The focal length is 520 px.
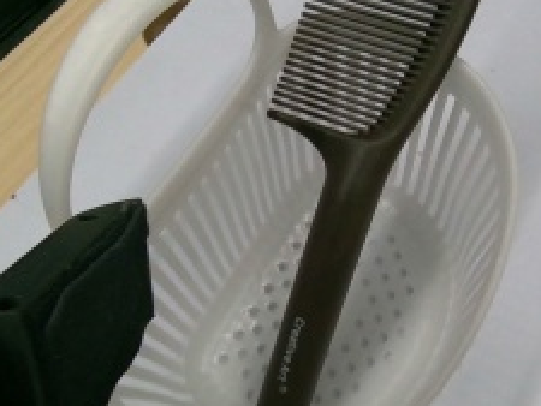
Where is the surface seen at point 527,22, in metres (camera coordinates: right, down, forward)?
(0.143, -0.101, 0.280)

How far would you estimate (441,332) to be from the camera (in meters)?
0.206

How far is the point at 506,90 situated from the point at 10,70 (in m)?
0.297

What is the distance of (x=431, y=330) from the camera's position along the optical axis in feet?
0.686

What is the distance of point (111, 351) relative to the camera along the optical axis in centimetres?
8.5

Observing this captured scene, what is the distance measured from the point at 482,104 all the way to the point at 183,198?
105mm

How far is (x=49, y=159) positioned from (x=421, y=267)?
0.158 meters

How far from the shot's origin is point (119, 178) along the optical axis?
270 mm

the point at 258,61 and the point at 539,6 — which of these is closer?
the point at 258,61

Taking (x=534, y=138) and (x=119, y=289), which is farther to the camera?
(x=534, y=138)

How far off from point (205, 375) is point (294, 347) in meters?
0.061

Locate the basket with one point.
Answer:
(484, 166)

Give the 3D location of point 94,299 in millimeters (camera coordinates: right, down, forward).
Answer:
(-26, 15, 81)

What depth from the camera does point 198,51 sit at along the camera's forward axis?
0.304m

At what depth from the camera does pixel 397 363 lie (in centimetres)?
20.5

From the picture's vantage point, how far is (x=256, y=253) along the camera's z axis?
0.226 metres

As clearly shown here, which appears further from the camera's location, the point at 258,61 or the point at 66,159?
the point at 258,61

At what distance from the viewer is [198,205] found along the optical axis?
0.196 meters
